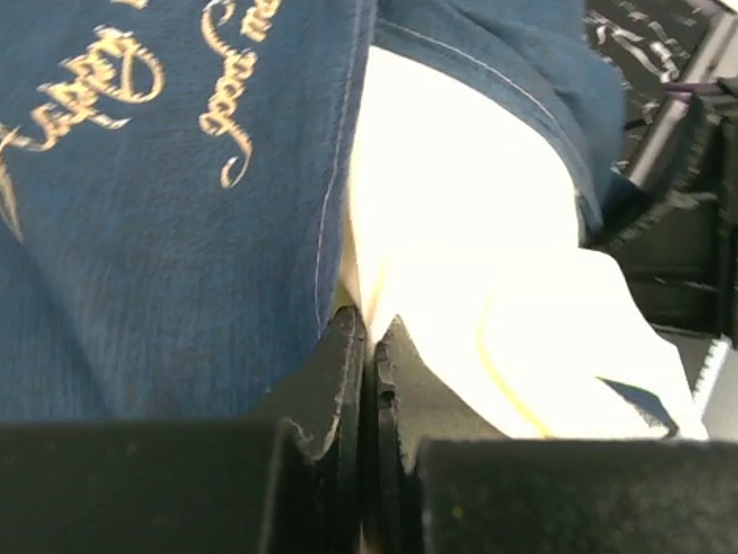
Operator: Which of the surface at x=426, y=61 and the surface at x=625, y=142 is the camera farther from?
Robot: the surface at x=625, y=142
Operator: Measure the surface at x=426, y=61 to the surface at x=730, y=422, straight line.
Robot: 390 millimeters
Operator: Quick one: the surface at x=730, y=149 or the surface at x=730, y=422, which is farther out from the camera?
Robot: the surface at x=730, y=422
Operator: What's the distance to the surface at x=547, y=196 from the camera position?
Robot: 205 millimeters
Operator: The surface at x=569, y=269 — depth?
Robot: 196 millimeters
